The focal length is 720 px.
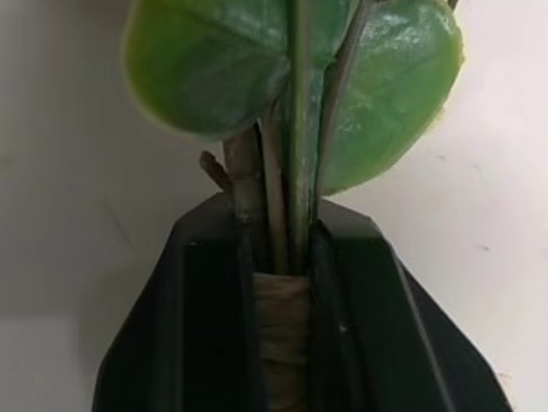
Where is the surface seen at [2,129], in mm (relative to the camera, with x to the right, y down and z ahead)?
(-35, -10, 90)

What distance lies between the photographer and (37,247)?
9.4 cm

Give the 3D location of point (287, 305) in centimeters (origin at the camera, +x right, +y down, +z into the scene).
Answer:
(0.1, 1.2, 8.7)

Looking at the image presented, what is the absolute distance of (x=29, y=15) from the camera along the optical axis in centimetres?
8.9

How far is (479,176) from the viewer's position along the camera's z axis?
14.5 cm

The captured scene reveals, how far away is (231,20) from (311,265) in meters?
0.031

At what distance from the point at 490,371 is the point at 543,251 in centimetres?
9.2

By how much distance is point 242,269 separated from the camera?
0.260 feet

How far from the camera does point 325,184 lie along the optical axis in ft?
0.304

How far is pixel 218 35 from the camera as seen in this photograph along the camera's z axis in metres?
0.078

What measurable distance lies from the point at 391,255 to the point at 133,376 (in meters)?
0.034

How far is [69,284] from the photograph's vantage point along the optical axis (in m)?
0.096

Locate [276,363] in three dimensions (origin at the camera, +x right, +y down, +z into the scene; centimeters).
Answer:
(0.0, 1.9, 8.6)

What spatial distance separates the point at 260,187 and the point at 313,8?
0.023 metres

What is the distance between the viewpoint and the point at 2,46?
8.8 cm

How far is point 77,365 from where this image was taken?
3.83 inches
